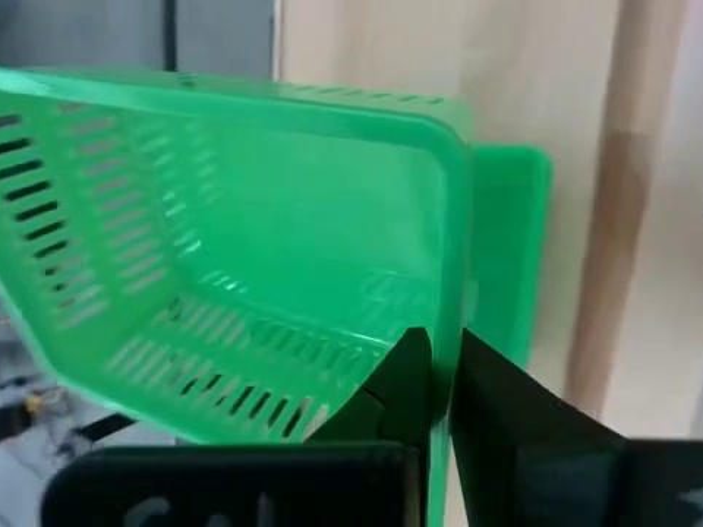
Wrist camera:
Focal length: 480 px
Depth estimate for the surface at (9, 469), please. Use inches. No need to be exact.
114 in.
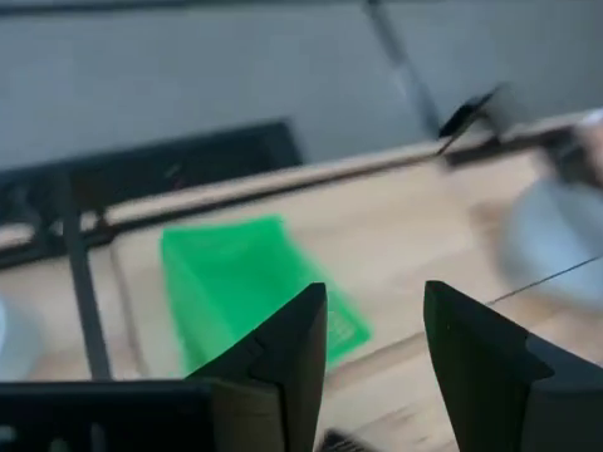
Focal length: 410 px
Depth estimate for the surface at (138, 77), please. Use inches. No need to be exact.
63 in.
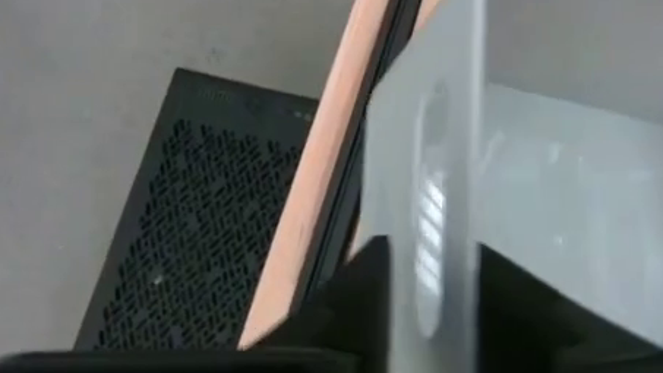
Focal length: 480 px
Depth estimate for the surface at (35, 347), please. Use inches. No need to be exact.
48 in.
